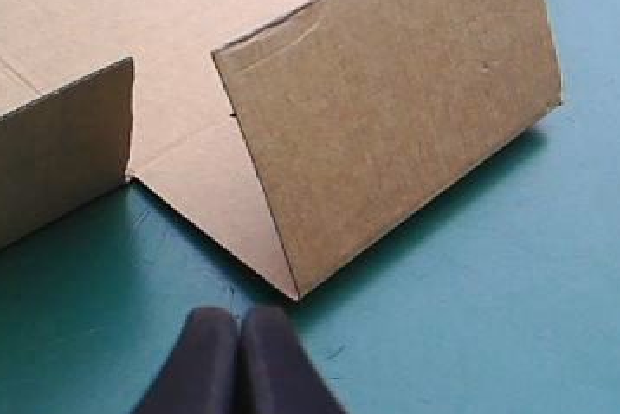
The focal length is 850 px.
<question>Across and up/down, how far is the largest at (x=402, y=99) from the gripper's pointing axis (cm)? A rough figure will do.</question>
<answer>7 centimeters to the right, then 3 centimeters down</answer>
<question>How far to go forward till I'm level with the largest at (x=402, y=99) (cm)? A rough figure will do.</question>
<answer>roughly 22 centimeters</answer>
